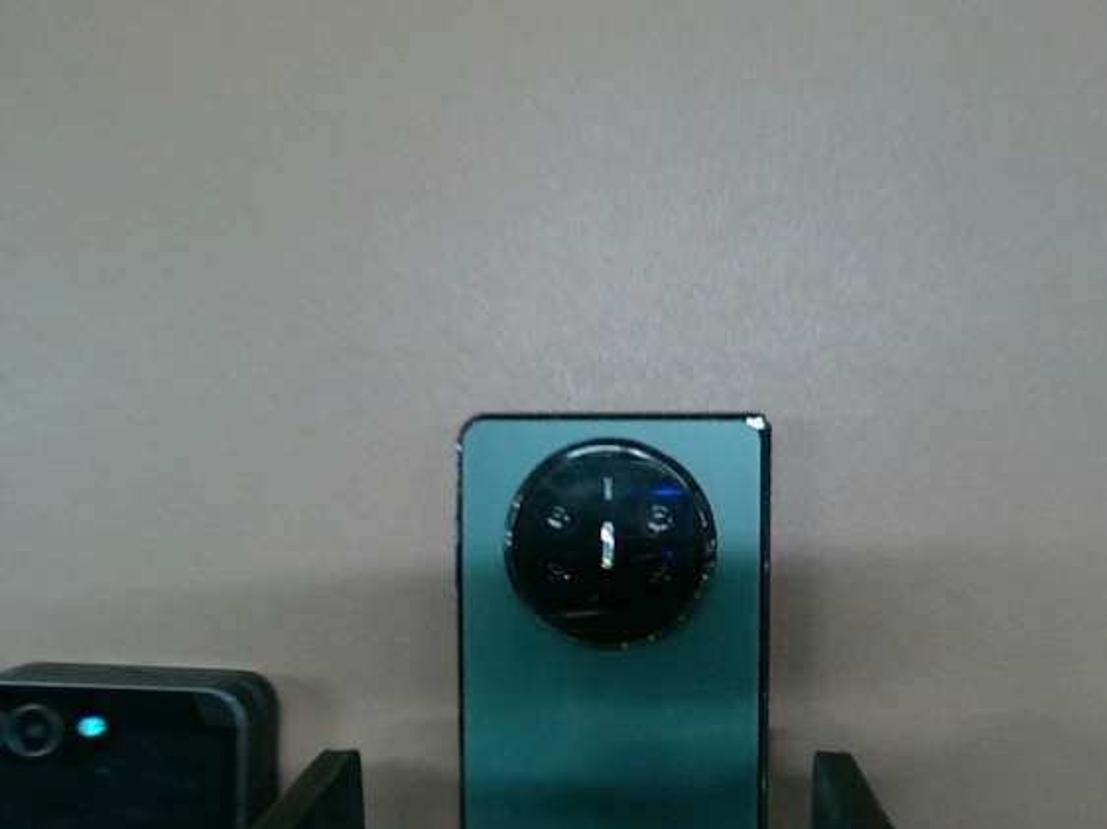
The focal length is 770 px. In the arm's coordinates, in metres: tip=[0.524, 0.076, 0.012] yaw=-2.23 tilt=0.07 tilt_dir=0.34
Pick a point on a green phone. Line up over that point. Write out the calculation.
Green phone: pixel (611, 690)
Where the gripper would land: (591, 761)
Gap right in the picture ~ 0.006 m
Gap up in the picture ~ 0.016 m
Picture right, in the arm's axes = (cos(yaw), sin(yaw)) = (cos(-2.23), sin(-2.23)) = (-0.612, -0.790)
Picture up, in the arm's axes = (-sin(yaw), cos(yaw)) = (0.790, -0.612)
Move = gap right * picture right + gap up * picture up = 0.006 * (-0.612, -0.790) + 0.016 * (0.790, -0.612) = (0.009, -0.015) m
Goal = tip + move = (0.524, 0.076) + (0.009, -0.015) = (0.533, 0.061) m
Distance to move = sqrt(0.009**2 + (-0.015)**2) = 0.017 m
Lined up before moving (within 0.02 m)? 0.017 < 0.02, so yes
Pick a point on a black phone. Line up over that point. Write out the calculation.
Black phone: pixel (115, 784)
Where the gripper would land: (591, 761)
Gap right in the picture ~ -0.111 m
Gap up in the picture ~ -0.006 m
Picture right, in the arm's axes = (cos(yaw), sin(yaw)) = (cos(-2.23), sin(-2.23)) = (-0.612, -0.790)
Picture up, in the arm's axes = (-sin(yaw), cos(yaw)) = (0.790, -0.612)
Move = gap right * picture right + gap up * picture up = -0.111 * (-0.612, -0.790) + (-0.006) * (0.790, -0.612) = (0.063, 0.091) m
Goal = tip + move = (0.524, 0.076) + (0.063, 0.091) = (0.587, 0.167) m
Distance to move = sqrt(0.063**2 + 0.091**2) = 0.111 m
Lined up before moving (within 0.02 m)? 0.111 >= 0.02, so no
